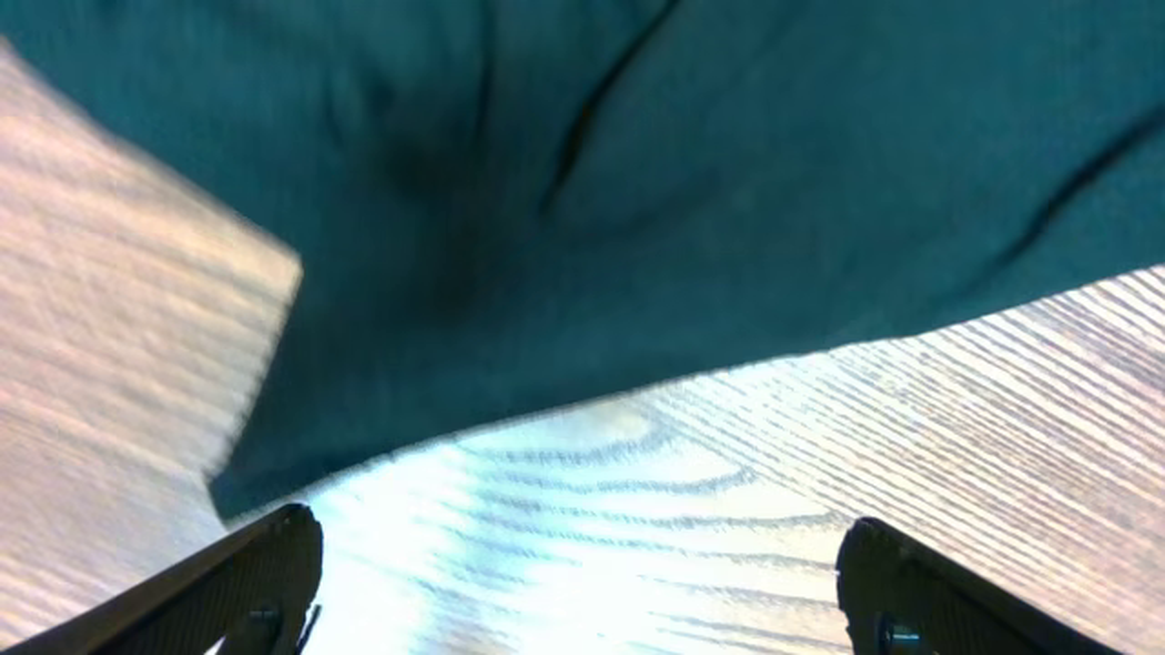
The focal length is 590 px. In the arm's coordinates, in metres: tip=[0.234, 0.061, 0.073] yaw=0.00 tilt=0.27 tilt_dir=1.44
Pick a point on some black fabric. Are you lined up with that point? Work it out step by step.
Black fabric: pixel (605, 197)
Spot straight below the gripper: (571, 391)
Gap right in the picture ≈ 0.008 m
Gap up in the picture ≈ 0.056 m
Picture right, in the arm's axes = (cos(yaw), sin(yaw)) = (cos(0.00), sin(0.00)) = (1.000, 0.000)
Picture up, in the arm's axes = (-sin(yaw), cos(yaw)) = (0.000, 1.000)
Move = gap right · picture right + gap up · picture up = 0.008 · (1.000, 0.000) + 0.056 · (0.000, 1.000) = (0.008, 0.056) m
New position = tip + move = (0.234, 0.061) + (0.008, 0.056) = (0.242, 0.117) m
Distance to move = √(0.008² + 0.056²) = 0.057 m
Lined up (within 0.02 m)? 0.057 ≥ 0.02, so no
